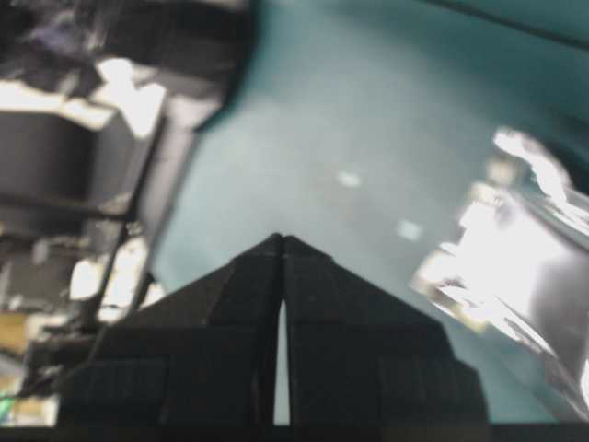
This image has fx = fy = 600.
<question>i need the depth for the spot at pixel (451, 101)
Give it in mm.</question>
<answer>Roughly 401 millimetres from the viewpoint.</answer>
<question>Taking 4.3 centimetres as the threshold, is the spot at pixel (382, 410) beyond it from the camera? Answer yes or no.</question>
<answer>Yes</answer>
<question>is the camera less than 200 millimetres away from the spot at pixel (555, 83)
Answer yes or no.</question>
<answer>No</answer>
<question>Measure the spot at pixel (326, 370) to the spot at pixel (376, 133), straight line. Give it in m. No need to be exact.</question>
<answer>About 0.39 metres.</answer>
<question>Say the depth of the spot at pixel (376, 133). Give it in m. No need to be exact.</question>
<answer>0.46 metres or so.</answer>
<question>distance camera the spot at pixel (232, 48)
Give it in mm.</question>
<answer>655 millimetres or so.</answer>
